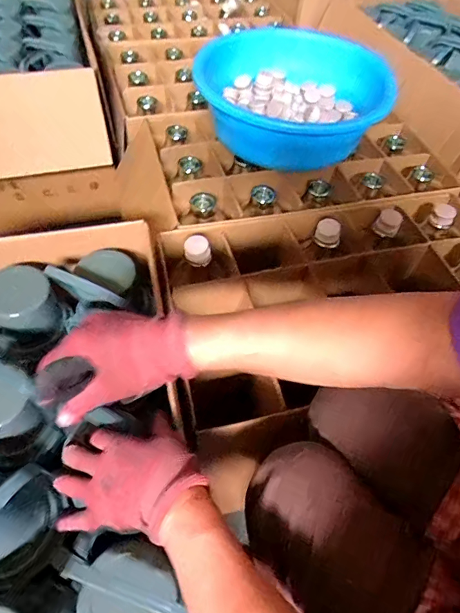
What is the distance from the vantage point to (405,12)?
1.120 metres

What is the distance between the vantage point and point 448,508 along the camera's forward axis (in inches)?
15.69

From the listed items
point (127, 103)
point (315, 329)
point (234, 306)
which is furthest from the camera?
point (127, 103)

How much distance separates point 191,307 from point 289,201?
0.307 meters

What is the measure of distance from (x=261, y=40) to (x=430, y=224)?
57.2 cm

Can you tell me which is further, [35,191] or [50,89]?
[35,191]

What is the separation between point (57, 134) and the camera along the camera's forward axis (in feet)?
2.900

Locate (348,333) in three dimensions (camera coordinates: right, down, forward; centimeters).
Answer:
(9.5, 2.1, 33.4)

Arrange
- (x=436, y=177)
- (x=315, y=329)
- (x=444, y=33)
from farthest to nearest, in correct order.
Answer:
(x=444, y=33)
(x=436, y=177)
(x=315, y=329)

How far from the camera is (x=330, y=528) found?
1.207 feet

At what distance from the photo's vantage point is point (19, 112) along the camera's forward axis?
85.0cm

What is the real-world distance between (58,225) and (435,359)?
1.065 meters

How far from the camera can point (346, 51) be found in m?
0.843

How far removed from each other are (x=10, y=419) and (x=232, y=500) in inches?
12.41

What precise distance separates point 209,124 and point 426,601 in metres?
0.876

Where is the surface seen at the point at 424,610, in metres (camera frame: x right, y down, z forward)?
(0.160, 0.250, 0.343)

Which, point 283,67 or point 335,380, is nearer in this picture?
point 335,380

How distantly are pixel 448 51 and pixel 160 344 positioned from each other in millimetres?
1123

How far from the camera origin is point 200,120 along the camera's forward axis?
0.916 meters

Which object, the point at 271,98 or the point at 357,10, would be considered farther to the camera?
the point at 357,10

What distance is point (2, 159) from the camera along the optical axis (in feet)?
2.868

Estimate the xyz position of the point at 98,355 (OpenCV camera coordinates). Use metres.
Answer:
(-0.104, 0.039, 0.331)

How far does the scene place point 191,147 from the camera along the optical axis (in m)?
0.877
